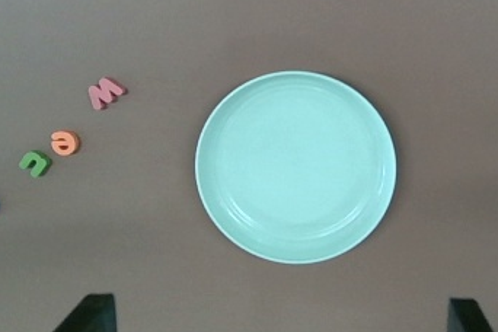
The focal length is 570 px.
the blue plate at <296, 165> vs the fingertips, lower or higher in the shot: higher
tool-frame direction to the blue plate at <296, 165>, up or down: down
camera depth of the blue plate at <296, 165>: 576 mm
